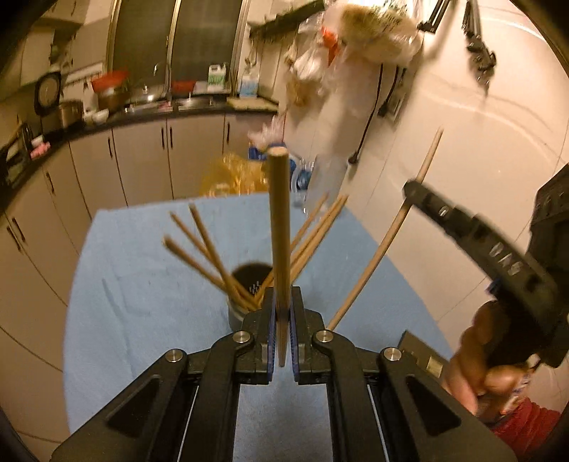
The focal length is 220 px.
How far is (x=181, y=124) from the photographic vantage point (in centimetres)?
110.3

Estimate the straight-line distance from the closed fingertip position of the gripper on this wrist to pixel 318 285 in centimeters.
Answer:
28.7

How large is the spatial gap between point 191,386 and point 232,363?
0.80 inches

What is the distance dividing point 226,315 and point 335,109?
0.842 meters

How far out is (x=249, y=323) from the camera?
3.76 inches

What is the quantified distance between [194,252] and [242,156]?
1.173 meters

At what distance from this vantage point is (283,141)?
1238 mm

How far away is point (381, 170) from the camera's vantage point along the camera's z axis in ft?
2.077

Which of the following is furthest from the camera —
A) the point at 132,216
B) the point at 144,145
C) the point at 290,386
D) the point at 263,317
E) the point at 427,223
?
the point at 144,145

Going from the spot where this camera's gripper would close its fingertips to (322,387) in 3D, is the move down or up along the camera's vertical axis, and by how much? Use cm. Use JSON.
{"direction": "down", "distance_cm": 18.5}

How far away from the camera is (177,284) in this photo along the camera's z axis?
345 millimetres

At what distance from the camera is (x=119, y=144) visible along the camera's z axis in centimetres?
98.9

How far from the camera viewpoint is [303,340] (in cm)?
8.0

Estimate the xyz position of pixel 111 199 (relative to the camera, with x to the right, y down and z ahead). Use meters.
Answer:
(-1.228, -0.268, 1.201)

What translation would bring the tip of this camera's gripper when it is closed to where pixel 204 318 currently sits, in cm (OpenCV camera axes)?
(-12.3, 9.4, 18.2)

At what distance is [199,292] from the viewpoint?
34.5cm

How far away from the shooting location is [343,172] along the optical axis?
0.485 meters

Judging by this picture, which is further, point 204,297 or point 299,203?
point 299,203

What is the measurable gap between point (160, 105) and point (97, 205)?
0.860 m

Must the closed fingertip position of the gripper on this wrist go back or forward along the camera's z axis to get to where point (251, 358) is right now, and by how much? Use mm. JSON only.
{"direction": "back", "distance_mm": 58}

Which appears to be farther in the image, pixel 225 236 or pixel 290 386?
pixel 225 236

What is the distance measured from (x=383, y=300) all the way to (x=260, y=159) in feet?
2.538

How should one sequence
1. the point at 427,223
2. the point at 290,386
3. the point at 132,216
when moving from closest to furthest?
the point at 290,386, the point at 132,216, the point at 427,223

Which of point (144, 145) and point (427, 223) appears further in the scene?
point (144, 145)

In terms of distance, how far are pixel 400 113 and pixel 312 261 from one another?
506 millimetres

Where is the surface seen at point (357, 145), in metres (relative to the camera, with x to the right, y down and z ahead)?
(0.269, -0.328, 0.708)

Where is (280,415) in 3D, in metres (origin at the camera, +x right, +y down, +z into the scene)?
(-0.003, 0.240, 0.221)
